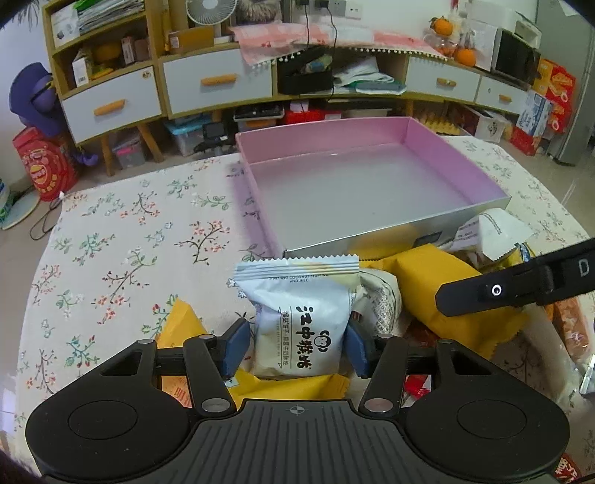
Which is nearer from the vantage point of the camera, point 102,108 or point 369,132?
point 369,132

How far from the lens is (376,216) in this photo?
26.4 centimetres

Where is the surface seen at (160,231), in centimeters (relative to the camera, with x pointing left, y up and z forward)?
(13.8, 2.6, 25.2)

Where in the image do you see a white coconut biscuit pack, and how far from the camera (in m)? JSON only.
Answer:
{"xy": [301, 320], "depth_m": 0.130}

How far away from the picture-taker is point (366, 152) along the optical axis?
345mm

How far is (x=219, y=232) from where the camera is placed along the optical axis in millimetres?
251

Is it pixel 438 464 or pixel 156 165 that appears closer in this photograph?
pixel 438 464

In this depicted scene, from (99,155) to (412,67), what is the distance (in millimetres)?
1285

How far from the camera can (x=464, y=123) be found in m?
1.21

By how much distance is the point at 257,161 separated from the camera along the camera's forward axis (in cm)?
31.9

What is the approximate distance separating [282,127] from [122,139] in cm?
87.7

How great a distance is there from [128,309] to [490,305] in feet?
0.80

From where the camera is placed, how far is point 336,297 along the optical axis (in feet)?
0.43

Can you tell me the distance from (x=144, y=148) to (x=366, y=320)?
1072mm

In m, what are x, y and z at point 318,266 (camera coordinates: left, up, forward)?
(-0.009, -0.005, 0.132)

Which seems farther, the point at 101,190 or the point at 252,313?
the point at 101,190

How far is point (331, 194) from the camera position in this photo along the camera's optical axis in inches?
11.24

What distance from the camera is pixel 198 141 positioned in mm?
921
